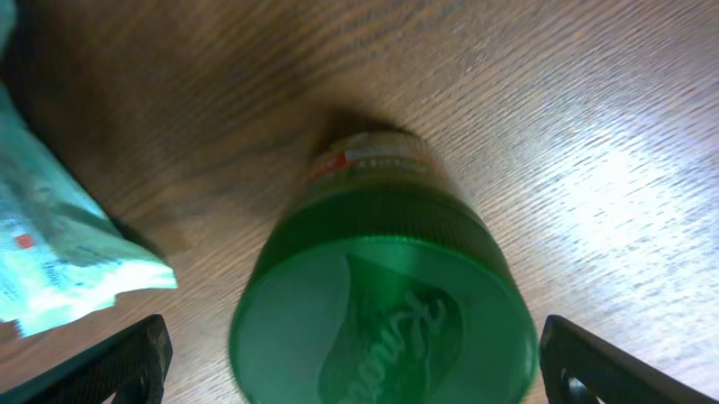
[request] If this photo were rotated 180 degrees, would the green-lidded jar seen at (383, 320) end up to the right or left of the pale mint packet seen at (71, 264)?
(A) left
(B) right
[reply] (A)
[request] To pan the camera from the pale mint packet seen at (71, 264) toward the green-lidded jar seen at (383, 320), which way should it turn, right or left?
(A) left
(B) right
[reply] (B)
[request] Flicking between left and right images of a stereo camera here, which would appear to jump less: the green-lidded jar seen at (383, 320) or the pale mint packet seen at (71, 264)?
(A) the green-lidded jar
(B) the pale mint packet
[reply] (B)
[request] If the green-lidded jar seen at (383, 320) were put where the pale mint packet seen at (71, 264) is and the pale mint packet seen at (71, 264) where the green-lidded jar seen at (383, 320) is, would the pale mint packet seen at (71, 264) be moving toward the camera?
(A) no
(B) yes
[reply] (B)
